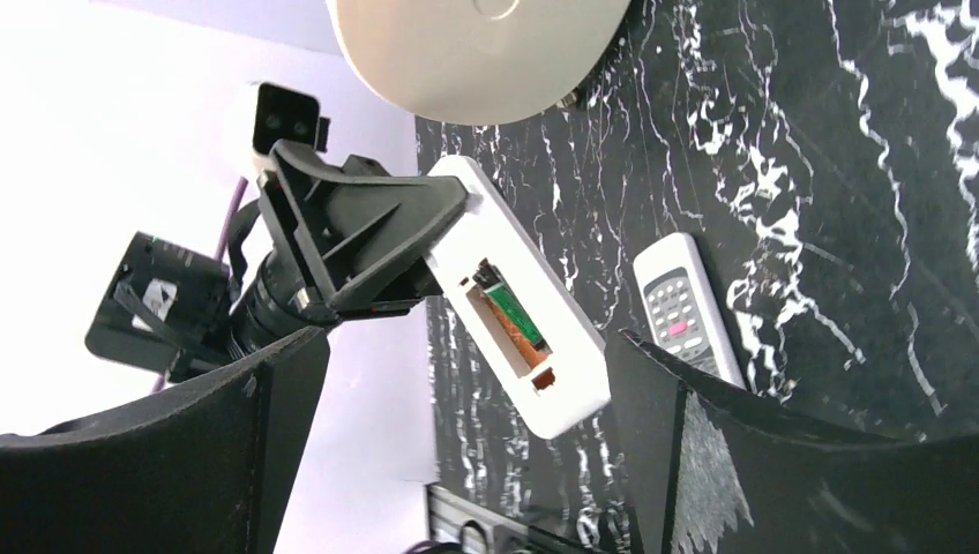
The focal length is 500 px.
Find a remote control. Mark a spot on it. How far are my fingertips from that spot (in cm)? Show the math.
Where the fingertips would meet: at (463, 341), depth ≈ 14.9 cm
Remote control: at (667, 266), depth ≈ 37.0 cm
Forward = object depth - fingertip depth = 37.0 - 14.9 = 22.1 cm
Right of the fingertips ≈ 13.9 cm
Down from the fingertips ≈ -3.0 cm
Straight-line distance = sqrt(forward^2 + right^2 + down^2) = sqrt(22.1^2 + 13.9^2 + (-3.0)^2) = 26.3 cm
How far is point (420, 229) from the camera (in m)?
0.226
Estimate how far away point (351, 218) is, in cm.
24.9
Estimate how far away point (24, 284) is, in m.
0.619
